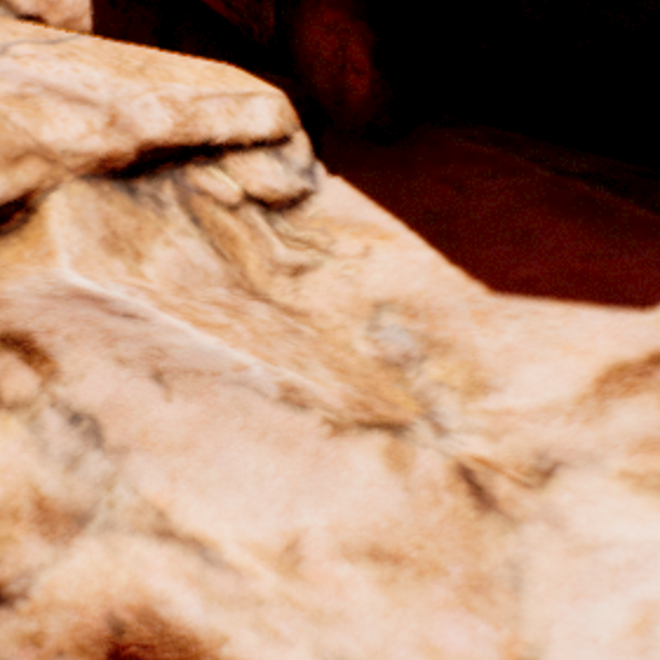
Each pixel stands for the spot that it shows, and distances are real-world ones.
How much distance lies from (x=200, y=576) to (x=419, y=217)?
381 cm

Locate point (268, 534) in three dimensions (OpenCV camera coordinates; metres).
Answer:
(-0.39, 1.24, 4.64)

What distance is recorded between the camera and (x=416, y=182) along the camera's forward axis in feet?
24.0

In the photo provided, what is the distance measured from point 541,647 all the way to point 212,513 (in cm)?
199

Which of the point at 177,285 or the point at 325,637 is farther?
the point at 177,285

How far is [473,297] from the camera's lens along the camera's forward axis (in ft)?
19.7

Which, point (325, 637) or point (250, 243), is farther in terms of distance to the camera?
point (250, 243)

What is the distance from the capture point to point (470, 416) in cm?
521

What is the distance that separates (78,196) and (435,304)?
3.31 meters

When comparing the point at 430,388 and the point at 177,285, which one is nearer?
the point at 430,388

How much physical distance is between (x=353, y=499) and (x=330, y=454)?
1.02ft

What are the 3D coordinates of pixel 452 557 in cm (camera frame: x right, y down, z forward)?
(67, 130, 449)

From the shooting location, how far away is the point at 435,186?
713 centimetres

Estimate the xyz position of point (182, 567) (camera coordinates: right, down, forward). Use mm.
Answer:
(-918, 1434, 4570)

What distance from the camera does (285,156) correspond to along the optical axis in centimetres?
781

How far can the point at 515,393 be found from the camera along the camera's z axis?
525 centimetres

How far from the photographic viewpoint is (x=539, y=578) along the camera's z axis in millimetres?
4391

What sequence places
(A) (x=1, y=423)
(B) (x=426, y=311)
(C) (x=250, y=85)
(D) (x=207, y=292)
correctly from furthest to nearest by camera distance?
(C) (x=250, y=85), (D) (x=207, y=292), (B) (x=426, y=311), (A) (x=1, y=423)

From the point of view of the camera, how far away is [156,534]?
4.69m

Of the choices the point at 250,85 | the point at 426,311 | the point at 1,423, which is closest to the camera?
the point at 1,423

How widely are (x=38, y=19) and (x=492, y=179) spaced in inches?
302

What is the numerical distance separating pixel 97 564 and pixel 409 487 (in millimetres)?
1989

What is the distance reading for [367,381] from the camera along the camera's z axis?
554 cm
